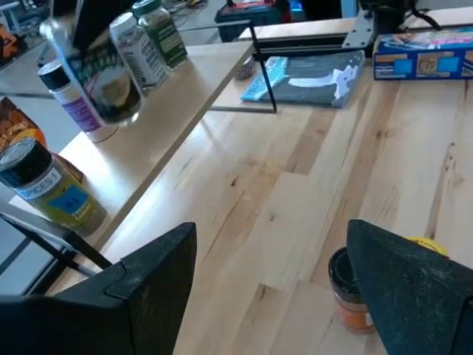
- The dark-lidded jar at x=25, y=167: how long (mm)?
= 109
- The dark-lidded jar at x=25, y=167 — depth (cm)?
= 26.5
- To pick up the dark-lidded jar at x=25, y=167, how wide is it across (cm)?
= 4.1
